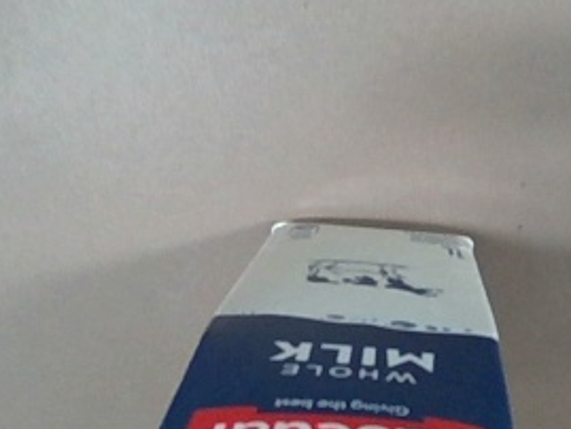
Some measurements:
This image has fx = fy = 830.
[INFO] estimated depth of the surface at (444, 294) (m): 0.224
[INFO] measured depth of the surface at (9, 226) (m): 0.335
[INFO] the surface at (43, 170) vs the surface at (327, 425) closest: surface at (327, 425)
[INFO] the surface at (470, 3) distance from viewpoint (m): 0.299
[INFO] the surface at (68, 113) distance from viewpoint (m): 0.324
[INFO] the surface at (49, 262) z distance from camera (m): 0.336
